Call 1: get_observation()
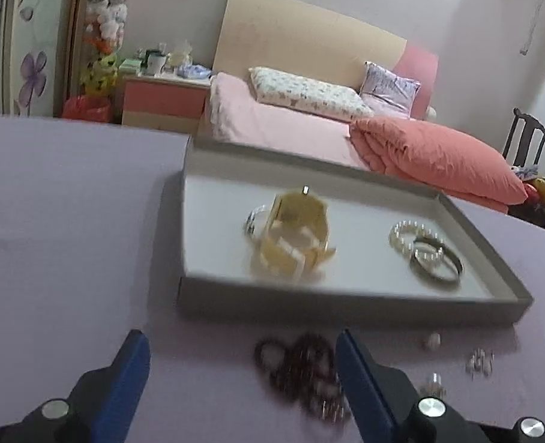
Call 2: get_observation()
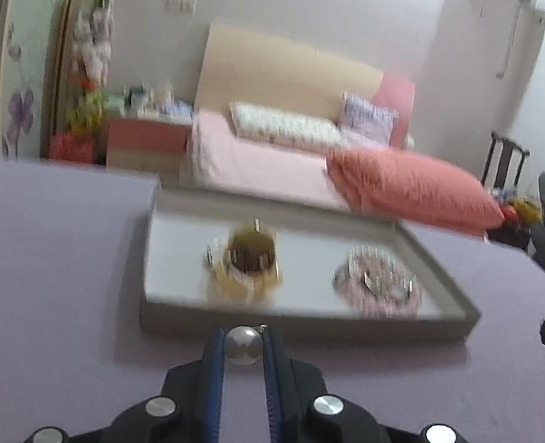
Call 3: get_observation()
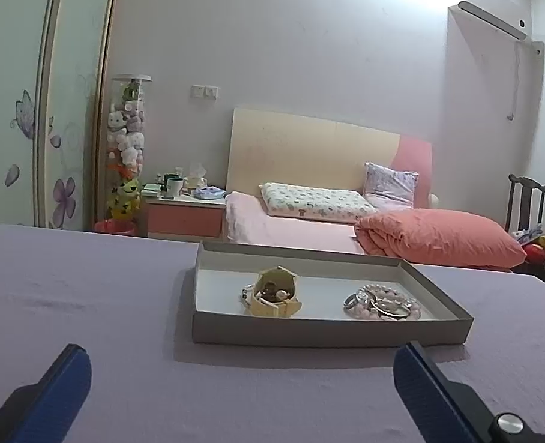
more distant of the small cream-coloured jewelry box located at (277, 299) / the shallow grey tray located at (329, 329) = small cream-coloured jewelry box
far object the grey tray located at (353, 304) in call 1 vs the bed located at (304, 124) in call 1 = bed
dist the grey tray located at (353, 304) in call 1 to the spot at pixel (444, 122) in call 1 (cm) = 278
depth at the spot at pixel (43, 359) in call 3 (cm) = 26
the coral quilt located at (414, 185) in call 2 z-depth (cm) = 133
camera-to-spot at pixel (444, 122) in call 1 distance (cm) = 256
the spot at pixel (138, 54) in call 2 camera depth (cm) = 196
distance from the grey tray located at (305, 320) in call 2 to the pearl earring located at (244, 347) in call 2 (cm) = 15
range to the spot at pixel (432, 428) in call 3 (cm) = 8
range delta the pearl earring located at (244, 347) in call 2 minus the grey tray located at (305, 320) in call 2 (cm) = -15
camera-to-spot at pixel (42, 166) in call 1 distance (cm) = 31
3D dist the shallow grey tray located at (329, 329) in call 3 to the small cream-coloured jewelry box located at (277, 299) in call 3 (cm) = 9
